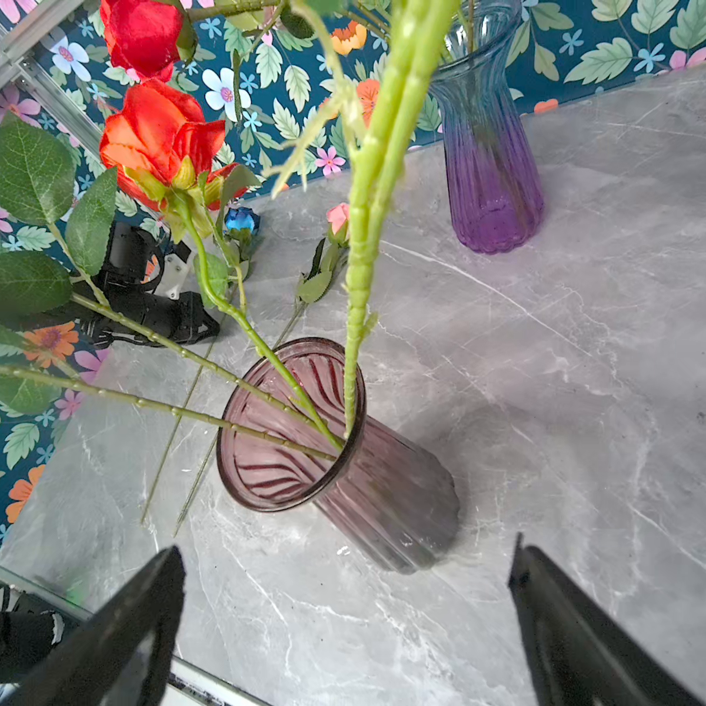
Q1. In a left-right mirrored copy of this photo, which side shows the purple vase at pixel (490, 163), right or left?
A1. left

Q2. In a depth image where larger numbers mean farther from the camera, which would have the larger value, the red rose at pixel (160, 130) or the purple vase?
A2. the purple vase

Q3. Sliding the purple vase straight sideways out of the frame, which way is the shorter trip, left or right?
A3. right

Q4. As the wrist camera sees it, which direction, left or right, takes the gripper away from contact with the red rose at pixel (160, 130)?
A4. right

